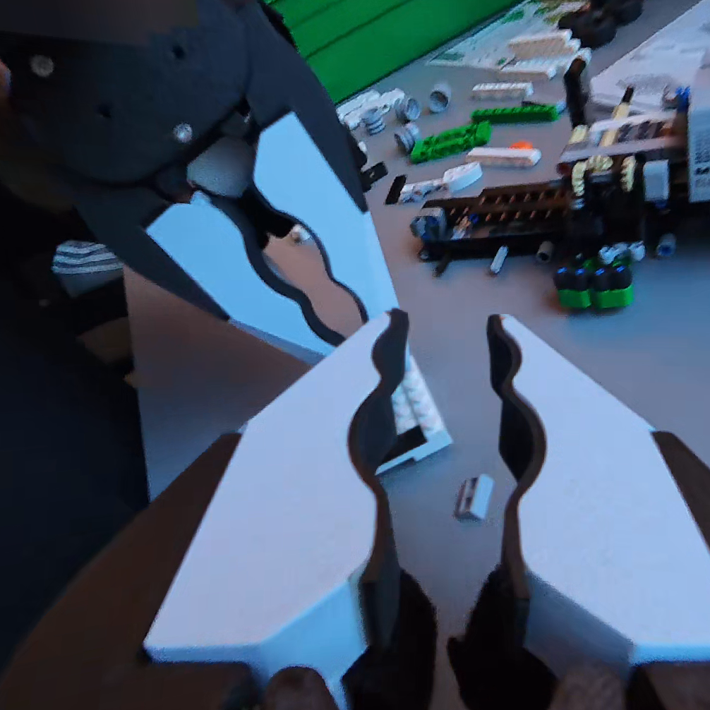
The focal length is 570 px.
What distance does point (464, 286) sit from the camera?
289mm

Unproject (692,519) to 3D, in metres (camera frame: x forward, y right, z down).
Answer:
(0.070, 0.047, 0.023)

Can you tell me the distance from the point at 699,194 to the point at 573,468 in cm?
17.4

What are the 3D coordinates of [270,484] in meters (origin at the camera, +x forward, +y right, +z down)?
(0.087, -0.011, 0.019)

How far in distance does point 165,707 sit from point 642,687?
0.165ft

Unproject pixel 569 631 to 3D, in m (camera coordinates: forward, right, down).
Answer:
(0.062, 0.026, 0.033)

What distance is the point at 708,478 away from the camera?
0.076m

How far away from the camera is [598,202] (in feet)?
0.739

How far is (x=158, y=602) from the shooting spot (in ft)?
0.236

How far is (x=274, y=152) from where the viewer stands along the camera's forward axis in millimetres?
205

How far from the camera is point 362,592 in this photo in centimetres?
7.0

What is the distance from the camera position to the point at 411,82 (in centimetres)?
55.1

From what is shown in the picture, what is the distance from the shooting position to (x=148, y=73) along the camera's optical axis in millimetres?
197

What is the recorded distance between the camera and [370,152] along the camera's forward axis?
1.549ft
